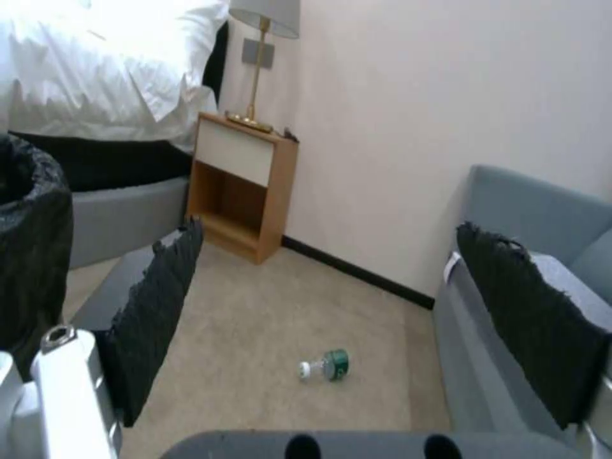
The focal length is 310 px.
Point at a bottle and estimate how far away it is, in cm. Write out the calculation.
Pixel: (326, 366)
Edges: (298, 369), (349, 364)
Size in the image = √((349 - 298)² + (369 - 364)²) = 51 px
Real size ≈ 15.6 cm
Depth = focal length · real size / size in the image = 310 · 15.6 / 51 = 94.8 cm
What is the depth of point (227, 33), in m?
1.665
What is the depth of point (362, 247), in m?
1.611
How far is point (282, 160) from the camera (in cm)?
143.6
